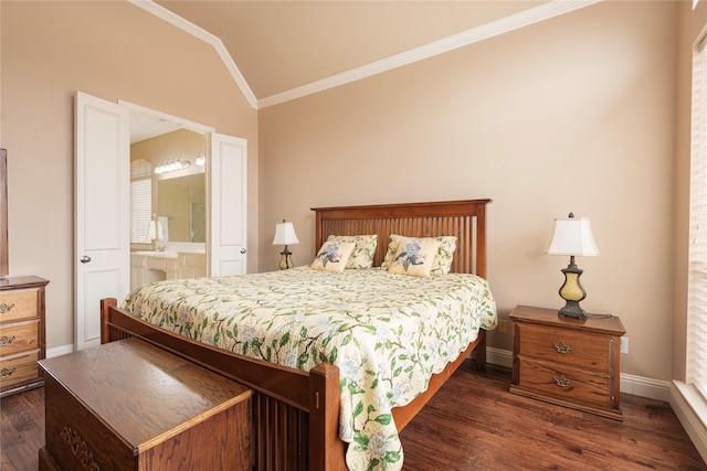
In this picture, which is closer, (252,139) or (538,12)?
(538,12)

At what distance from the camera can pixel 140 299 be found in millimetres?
1977

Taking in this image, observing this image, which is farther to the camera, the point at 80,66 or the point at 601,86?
the point at 80,66

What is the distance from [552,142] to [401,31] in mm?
1741

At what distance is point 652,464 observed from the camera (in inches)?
62.4

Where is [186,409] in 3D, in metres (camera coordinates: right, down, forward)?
(-0.56, 0.58, 1.09)

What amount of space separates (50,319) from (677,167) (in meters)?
4.87

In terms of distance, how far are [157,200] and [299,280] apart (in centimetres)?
436

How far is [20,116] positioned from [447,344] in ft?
11.9

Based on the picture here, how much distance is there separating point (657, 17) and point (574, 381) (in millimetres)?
2508

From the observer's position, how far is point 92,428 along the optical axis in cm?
110

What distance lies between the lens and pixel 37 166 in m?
2.68

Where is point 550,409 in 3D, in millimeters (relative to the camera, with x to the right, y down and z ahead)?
(1252, 1108, 2072)

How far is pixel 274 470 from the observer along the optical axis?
123 centimetres

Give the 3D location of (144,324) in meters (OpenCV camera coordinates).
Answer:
(-1.13, 0.48, 1.76)

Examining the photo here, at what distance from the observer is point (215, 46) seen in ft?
13.1

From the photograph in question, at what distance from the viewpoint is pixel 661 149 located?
2.22 metres

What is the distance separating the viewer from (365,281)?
7.90 ft

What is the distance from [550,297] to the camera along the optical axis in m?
2.58

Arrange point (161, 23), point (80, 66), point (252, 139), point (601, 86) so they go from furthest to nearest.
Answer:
1. point (252, 139)
2. point (161, 23)
3. point (80, 66)
4. point (601, 86)

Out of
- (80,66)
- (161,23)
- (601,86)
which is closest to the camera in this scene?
(601,86)

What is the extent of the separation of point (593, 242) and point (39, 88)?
443 centimetres

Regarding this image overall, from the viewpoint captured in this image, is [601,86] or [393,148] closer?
[601,86]
